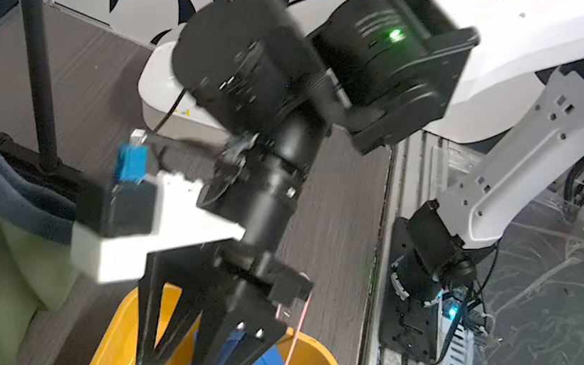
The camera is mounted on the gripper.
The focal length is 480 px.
<question>Which is closer to the camera if you compare pixel (577, 275) and pixel (259, 154)?</question>
<answer>Should be pixel (259, 154).</answer>
<question>I need to know: is pixel (440, 326) nearer the camera than pixel (535, 1) is?</question>
<answer>no</answer>
<question>Tell me how far it is between pixel (402, 195) and pixel (392, 50). [cm]</question>
<answer>I'd say 53.3 cm.</answer>
<question>Please tell me the depth of pixel (402, 195) as seen from the camera. [cm]</question>
<answer>Depth: 79.9 cm.</answer>
<question>depth from camera for pixel (392, 50)
[cm]</question>
<answer>I'd estimate 28.6 cm.</answer>
<question>Say the depth of pixel (246, 200). [cm]</question>
<answer>Depth: 29.0 cm.</answer>
